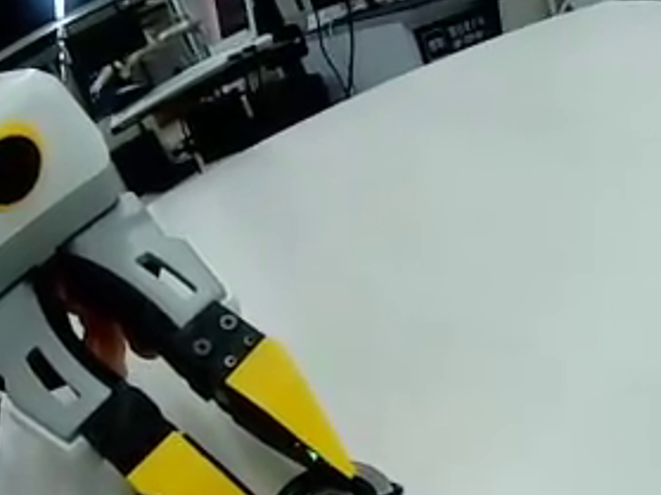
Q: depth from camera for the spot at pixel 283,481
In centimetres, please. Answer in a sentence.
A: The camera is 16.6 cm from the spot at pixel 283,481.
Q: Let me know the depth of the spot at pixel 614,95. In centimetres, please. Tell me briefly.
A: Estimated at 37.9 cm.
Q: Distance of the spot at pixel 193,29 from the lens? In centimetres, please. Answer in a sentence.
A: That's 385.1 cm.
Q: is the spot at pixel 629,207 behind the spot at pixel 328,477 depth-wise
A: yes
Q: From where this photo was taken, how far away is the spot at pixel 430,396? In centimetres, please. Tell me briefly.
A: Somewhere near 17.9 cm.
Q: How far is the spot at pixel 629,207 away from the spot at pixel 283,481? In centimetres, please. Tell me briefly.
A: About 21.8 cm.
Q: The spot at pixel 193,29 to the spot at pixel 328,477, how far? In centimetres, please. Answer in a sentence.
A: It comes to 433.6 cm.
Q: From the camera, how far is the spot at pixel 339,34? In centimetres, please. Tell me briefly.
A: Maybe 227.0 cm.
